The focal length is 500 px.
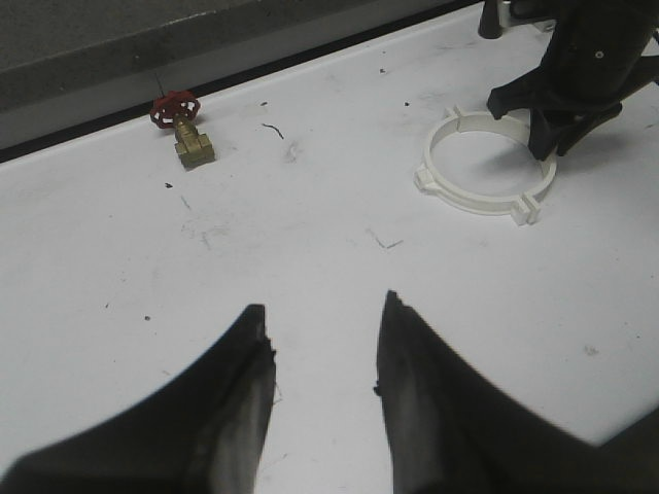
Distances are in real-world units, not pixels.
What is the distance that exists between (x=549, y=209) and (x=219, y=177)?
315mm

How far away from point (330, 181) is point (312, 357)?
18.0 centimetres

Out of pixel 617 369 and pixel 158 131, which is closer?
pixel 617 369

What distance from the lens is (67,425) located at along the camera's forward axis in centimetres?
36.2

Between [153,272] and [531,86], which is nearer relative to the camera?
[531,86]

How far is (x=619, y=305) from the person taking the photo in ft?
1.333

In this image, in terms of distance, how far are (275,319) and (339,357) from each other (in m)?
0.061

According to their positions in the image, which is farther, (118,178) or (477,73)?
(477,73)

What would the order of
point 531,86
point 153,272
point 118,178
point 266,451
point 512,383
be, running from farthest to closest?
point 118,178, point 153,272, point 531,86, point 512,383, point 266,451

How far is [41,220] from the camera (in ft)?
1.557

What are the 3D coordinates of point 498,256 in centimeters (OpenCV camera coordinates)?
(14.6, 2.8, 43.8)

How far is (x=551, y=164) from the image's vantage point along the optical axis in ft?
1.558

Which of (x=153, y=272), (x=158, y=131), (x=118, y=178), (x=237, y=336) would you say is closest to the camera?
(x=237, y=336)

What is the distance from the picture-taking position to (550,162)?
47.8cm

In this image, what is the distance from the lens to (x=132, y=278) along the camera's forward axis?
1.426 feet

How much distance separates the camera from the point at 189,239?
0.459 metres

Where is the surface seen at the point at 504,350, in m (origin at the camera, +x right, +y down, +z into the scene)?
(0.132, 0.096, 0.387)

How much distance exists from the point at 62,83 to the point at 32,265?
0.178m

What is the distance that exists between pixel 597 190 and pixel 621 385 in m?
0.189

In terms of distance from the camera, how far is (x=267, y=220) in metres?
0.469

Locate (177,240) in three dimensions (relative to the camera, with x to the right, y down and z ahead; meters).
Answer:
(-0.138, 0.015, 0.458)

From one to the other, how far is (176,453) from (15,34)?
1.832 ft

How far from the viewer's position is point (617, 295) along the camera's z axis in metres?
0.411
